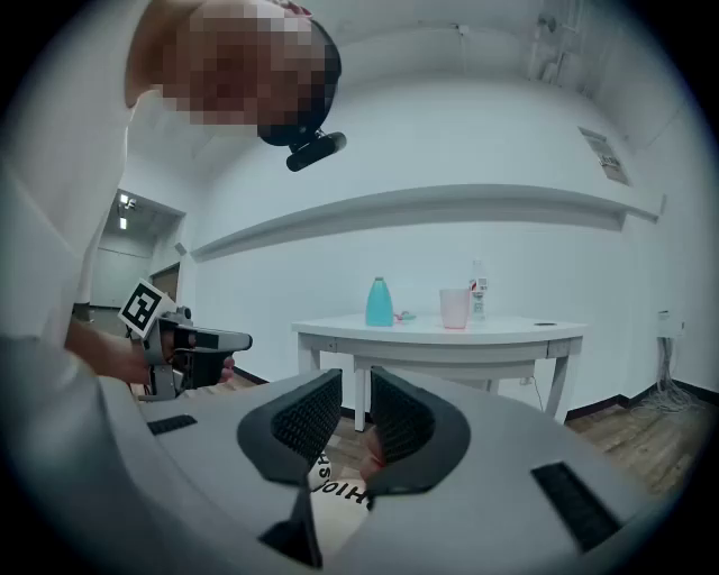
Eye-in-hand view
Does the pink cup at pixel column 455, row 309 lie beyond 17 cm of the camera? Return JSON.
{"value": true}
Is the distance from the camera to the teal bottle at pixel column 380, row 301 smaller than the distance from the camera to the bench at pixel column 506, row 334? Return JSON.
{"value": false}
Can you tell if the spot at column 209, row 363 is more than 30 cm away from the camera? Return JSON.
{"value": false}
How far from the camera would you say the spot at column 437, row 275 is, in cm? Return JSON.
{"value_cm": 90.2}
If I'm looking through this camera, how far away is the white table at pixel column 451, row 334, in cm? Return JSON.
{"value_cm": 32.4}
Who's closer to the camera, the spot at column 249, row 311 or the spot at column 292, row 213? Return JSON.
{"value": "spot at column 292, row 213"}
Of the spot at column 475, row 375 and the spot at column 482, row 309, which is a longer way from the camera? Return JSON.
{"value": "spot at column 482, row 309"}
